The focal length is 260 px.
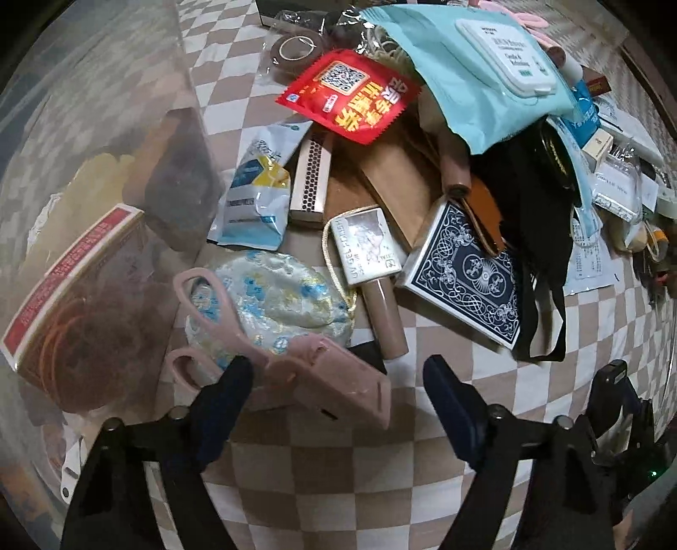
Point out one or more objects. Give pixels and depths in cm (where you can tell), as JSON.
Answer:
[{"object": "clear plastic container", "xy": [97, 203]}, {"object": "blue card deck", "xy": [465, 270], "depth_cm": 13.1}, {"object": "floral pouch", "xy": [279, 300], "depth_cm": 12.9}, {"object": "pink sheath", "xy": [321, 372], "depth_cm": 10.3}]

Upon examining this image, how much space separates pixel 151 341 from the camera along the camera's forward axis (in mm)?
127

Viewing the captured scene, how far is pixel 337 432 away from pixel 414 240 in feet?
0.409

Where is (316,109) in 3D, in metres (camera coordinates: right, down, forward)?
(-0.011, -0.099, 0.117)

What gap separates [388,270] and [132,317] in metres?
0.140

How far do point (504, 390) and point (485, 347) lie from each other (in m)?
0.039

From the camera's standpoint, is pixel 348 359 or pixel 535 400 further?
pixel 535 400

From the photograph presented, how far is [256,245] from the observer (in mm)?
135

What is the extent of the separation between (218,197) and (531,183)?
0.200 metres

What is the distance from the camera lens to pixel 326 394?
0.339ft

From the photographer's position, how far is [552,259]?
12.6 centimetres

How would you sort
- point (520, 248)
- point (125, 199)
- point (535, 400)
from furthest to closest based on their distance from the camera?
point (535, 400) > point (520, 248) > point (125, 199)

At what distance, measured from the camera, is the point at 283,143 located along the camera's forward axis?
12.6 cm

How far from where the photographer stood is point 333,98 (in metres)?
0.115

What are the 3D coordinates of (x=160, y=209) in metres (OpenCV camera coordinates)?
(-0.086, -0.040, 0.102)

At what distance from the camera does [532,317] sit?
5.25 inches

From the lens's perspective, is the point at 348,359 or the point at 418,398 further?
the point at 418,398

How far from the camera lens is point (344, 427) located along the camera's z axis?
14.4 cm
